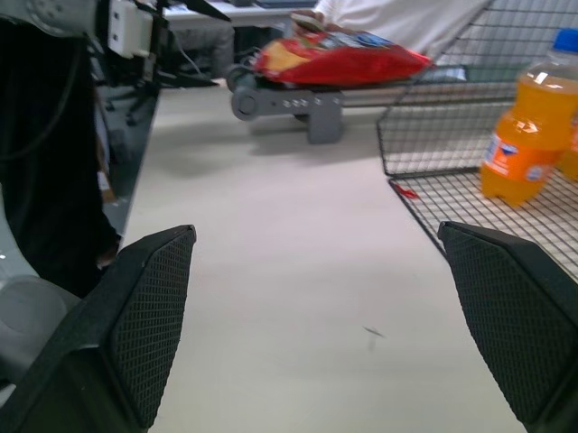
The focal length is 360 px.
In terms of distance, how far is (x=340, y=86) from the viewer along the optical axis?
0.442 m

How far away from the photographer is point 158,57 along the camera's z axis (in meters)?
0.368

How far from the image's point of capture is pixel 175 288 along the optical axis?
0.277ft

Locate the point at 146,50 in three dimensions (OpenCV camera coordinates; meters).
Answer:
(-0.139, -0.164, 0.345)

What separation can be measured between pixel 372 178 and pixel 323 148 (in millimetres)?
87

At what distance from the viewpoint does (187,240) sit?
0.303 feet

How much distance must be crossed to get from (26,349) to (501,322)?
0.364 meters

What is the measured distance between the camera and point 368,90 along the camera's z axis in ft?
1.461

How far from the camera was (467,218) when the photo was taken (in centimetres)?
34.7

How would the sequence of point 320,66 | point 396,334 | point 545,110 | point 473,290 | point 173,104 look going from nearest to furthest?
point 473,290 → point 396,334 → point 545,110 → point 320,66 → point 173,104

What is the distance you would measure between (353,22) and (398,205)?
64.8cm

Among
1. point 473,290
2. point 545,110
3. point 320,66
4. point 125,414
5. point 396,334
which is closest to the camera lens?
point 125,414

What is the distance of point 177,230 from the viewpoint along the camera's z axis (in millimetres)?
90

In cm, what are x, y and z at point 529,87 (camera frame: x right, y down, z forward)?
(21.3, -11.5, 31.1)

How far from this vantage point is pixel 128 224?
33.2cm

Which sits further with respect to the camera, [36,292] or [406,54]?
[406,54]

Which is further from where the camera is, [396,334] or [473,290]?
[396,334]

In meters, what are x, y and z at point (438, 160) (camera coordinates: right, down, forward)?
(0.185, -0.071, 0.438)

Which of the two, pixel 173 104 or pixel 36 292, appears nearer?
pixel 36 292

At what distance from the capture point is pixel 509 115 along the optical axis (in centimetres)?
33.4

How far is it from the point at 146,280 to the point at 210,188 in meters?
0.321

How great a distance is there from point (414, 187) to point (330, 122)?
0.136 meters
